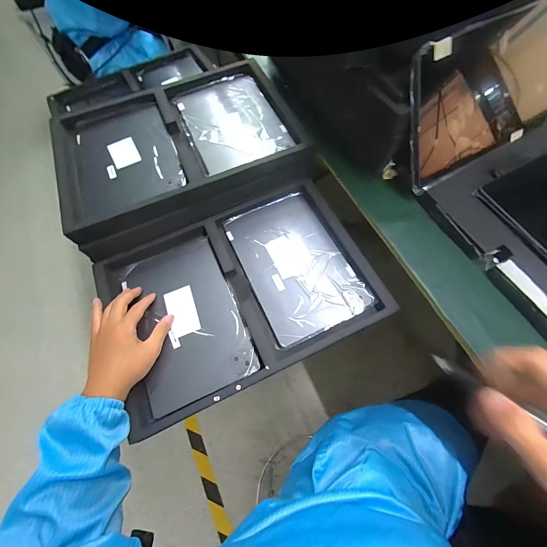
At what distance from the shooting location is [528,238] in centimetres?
36.0

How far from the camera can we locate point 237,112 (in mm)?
544

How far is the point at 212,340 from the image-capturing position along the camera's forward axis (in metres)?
0.430

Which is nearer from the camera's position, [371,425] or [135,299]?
[135,299]

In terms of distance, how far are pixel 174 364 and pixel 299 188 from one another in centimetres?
38.8

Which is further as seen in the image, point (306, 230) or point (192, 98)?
point (192, 98)

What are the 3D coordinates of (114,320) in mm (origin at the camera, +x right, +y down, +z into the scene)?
(-235, 70, 397)

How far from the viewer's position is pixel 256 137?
0.508 metres

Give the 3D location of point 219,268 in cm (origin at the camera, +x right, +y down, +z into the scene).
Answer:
(-9.4, -0.8, 47.2)

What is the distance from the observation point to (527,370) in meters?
0.199

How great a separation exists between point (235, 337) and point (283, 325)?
0.261 ft

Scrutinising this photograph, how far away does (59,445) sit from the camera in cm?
31.3

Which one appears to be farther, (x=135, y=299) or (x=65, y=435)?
(x=135, y=299)

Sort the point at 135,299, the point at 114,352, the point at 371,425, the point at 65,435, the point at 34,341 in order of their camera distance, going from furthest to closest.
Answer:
1. the point at 34,341
2. the point at 371,425
3. the point at 135,299
4. the point at 114,352
5. the point at 65,435

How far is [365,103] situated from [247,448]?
1081 millimetres

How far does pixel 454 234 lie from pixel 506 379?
0.250 m

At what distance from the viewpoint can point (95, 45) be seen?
838 mm

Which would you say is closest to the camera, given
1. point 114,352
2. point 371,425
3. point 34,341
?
point 114,352

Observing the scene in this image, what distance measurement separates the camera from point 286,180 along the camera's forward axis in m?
0.527

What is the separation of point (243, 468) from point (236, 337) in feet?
2.595

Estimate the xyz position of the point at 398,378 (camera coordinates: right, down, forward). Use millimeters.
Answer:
(435, 362, 933)

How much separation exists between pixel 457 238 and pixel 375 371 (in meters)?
0.718

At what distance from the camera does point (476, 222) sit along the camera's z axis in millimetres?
387
